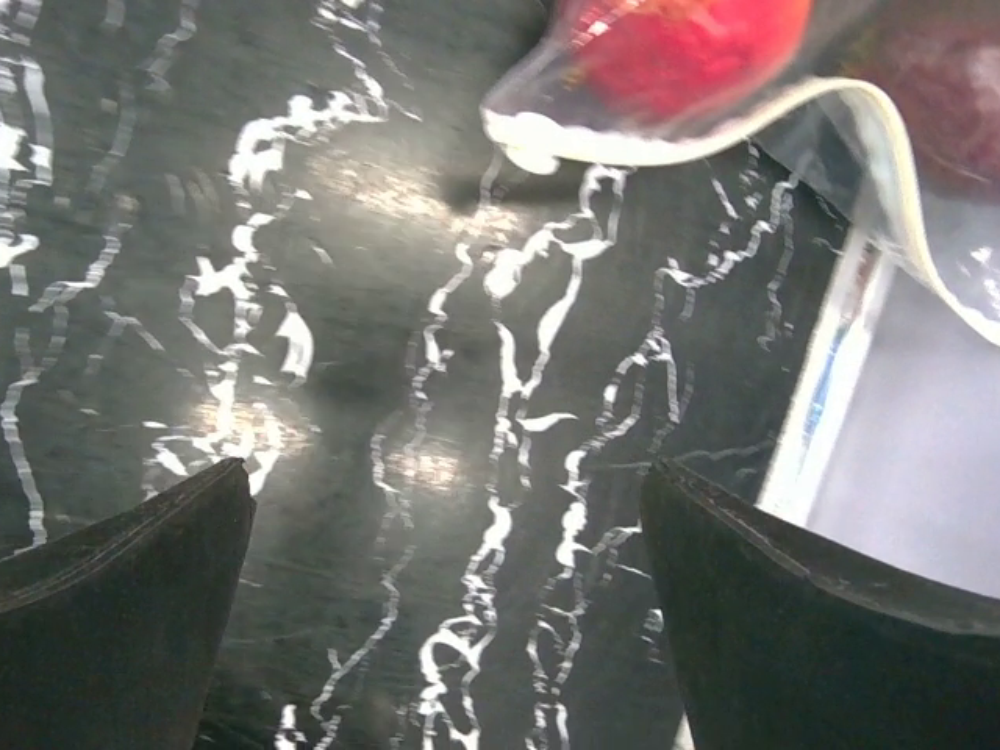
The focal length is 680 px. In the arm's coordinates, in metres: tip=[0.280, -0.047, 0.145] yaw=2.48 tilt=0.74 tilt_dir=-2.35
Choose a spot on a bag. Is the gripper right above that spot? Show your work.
Bag: pixel (927, 102)
Going straight down, the gripper lands at: (411, 384)
Error right in the image ≈ 0.171 m
Error up in the image ≈ 0.100 m
Image right, in the arm's axes = (cos(yaw), sin(yaw)) = (cos(2.48), sin(2.48)) = (-0.789, 0.614)
Image up, in the arm's axes = (-sin(yaw), cos(yaw)) = (-0.614, -0.789)
Move = error right · image right + error up · image up = 0.171 · (-0.789, 0.614) + 0.100 · (-0.614, -0.789) = (-0.196, 0.026) m
Goal = tip + move = (0.280, -0.047) + (-0.196, 0.026) = (0.084, -0.021) m
Length of the move = √((-0.196)² + 0.026²) = 0.198 m
Lined up (within 0.02 m)? 0.198 ≥ 0.02, so no
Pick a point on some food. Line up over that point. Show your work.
Food: pixel (674, 55)
Going straight down, the gripper lands at: (411, 384)
Error right in the image ≈ 0.071 m
Error up in the image ≈ 0.104 m
Image right, in the arm's axes = (cos(yaw), sin(yaw)) = (cos(2.48), sin(2.48)) = (-0.789, 0.614)
Image up, in the arm's axes = (-sin(yaw), cos(yaw)) = (-0.614, -0.789)
Move = error right · image right + error up · image up = 0.071 · (-0.789, 0.614) + 0.104 · (-0.614, -0.789) = (-0.120, -0.038) m
Goal = tip + move = (0.280, -0.047) + (-0.120, -0.038) = (0.160, -0.085) m
Length of the move = √((-0.120)² + (-0.038)²) = 0.126 m
Lined up before moving (within 0.02 m)? 0.126 ≥ 0.02, so no
